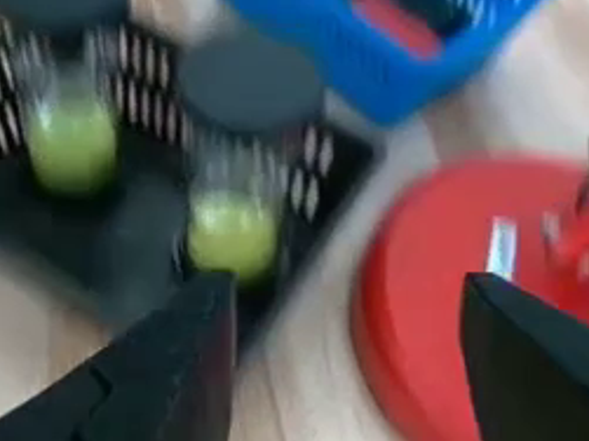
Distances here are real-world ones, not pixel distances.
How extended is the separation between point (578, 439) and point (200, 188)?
0.193m

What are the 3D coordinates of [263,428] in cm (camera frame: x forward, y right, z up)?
(27.1, -1.1, -7.2)

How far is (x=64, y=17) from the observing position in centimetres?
23.1

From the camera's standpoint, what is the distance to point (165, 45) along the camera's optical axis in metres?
0.299

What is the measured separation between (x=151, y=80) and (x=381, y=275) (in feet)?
0.403

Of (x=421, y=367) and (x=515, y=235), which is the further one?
(x=515, y=235)

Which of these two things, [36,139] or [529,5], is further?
[529,5]

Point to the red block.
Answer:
(397, 22)

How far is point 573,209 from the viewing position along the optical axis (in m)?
0.303

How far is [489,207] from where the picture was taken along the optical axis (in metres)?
0.305

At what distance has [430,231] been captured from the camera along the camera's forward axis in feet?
0.968

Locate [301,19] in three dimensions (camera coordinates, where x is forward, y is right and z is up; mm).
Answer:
(350, 3, 93)

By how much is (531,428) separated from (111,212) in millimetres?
248

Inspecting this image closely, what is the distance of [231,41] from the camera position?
0.231m

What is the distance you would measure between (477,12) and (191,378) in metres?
0.356

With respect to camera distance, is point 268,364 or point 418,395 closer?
point 418,395

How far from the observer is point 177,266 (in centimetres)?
29.9

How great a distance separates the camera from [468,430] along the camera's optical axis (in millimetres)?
255
